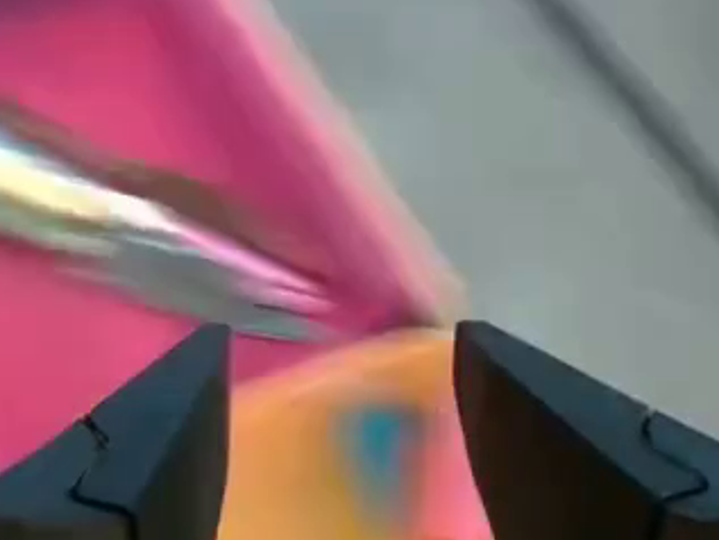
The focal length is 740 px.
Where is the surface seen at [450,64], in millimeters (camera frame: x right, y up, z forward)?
(52, 120, 431)

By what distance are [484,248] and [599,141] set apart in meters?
0.108

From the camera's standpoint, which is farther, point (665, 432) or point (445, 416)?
point (445, 416)

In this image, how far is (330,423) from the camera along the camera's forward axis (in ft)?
1.066

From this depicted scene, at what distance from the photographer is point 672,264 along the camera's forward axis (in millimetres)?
419

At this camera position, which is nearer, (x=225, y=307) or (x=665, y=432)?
(x=665, y=432)

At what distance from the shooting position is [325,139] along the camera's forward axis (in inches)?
12.28

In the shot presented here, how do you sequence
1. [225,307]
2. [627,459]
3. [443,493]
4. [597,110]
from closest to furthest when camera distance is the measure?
1. [627,459]
2. [443,493]
3. [225,307]
4. [597,110]

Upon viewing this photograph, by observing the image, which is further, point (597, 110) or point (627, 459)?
point (597, 110)

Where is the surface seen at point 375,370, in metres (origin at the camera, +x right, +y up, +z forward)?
(0.005, -0.038, 0.286)

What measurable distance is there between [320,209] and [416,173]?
8.8cm

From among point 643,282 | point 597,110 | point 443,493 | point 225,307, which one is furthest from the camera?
point 597,110

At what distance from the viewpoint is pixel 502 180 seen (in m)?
0.409

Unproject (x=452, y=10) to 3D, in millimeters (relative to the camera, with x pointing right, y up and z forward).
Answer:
(56, 158, 447)

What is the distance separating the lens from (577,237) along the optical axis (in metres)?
0.409

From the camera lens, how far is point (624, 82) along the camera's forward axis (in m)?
0.462

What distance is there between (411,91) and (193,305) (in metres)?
0.178

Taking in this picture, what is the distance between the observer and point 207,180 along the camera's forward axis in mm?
353

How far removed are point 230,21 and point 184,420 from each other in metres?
0.283

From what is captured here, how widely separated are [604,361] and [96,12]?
0.318 metres

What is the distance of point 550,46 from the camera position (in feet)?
1.500

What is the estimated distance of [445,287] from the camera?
0.376 metres

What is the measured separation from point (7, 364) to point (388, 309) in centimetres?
16.3
